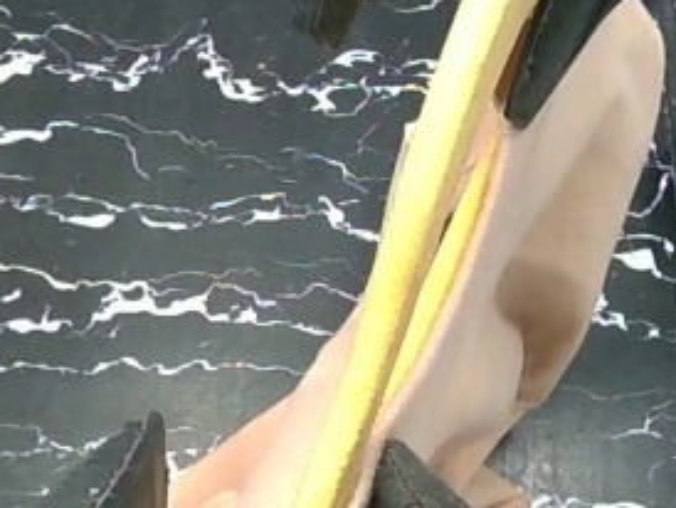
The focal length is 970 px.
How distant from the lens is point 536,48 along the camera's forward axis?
16.8 cm

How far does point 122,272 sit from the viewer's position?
543 mm

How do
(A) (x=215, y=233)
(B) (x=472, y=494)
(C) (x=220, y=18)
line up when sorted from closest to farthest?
(B) (x=472, y=494)
(A) (x=215, y=233)
(C) (x=220, y=18)

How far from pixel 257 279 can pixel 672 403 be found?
0.766 feet

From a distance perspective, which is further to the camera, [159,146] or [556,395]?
[159,146]

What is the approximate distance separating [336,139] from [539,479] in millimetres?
233

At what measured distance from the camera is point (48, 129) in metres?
0.588

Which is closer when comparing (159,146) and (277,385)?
(277,385)

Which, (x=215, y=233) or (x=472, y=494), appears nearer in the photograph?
(x=472, y=494)

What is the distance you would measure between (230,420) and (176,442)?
31 millimetres

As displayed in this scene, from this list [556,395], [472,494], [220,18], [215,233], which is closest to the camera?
[472,494]

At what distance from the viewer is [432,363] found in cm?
14.9

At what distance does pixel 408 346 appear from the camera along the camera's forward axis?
5.45 inches

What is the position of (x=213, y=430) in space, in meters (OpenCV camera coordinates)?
(-0.066, 0.093, 0.500)

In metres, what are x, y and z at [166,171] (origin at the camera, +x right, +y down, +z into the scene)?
(-0.102, -0.048, 0.577)

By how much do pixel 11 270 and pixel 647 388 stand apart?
0.357 m

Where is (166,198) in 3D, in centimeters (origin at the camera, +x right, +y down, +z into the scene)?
(-10.1, -3.2, 56.8)

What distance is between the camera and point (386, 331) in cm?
12.4

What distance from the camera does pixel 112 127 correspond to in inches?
23.26

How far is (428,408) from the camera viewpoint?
157 mm

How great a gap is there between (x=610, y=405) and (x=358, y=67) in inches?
10.19

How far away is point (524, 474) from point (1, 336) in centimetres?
29.0

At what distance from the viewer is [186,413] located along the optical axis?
1.654 feet
